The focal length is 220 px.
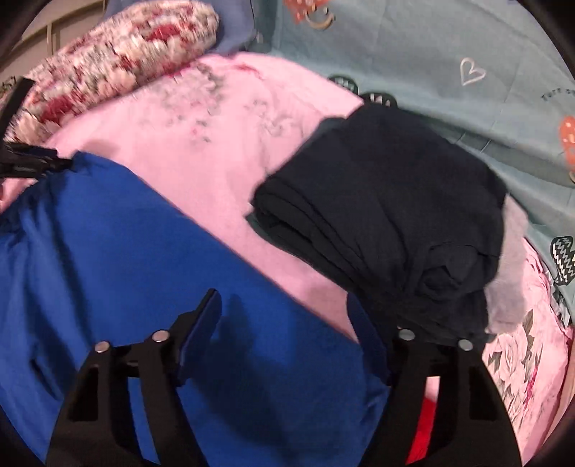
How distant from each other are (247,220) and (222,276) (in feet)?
0.183

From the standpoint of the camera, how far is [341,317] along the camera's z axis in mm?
145

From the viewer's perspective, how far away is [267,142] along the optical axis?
23.7 cm

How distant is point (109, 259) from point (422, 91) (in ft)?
1.504

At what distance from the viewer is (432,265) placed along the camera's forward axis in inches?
4.07

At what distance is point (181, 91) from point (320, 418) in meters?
0.468

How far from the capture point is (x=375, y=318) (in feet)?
0.266

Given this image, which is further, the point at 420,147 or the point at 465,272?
the point at 420,147

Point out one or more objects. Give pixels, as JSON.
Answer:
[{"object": "grey cloth", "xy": [510, 280]}, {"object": "teal patterned cover", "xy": [431, 54]}]

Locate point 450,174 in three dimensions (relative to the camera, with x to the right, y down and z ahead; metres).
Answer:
(0.122, -0.045, 0.125)

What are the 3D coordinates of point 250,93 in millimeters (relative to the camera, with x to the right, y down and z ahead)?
(-54, -230, 305)

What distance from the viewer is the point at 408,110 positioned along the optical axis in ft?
0.912

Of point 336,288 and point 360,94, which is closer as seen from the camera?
point 336,288

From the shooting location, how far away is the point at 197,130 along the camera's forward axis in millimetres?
240

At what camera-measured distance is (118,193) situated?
154mm

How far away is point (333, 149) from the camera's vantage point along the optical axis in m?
0.143

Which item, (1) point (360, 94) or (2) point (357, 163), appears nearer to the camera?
(2) point (357, 163)

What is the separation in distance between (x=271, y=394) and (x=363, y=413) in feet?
0.208
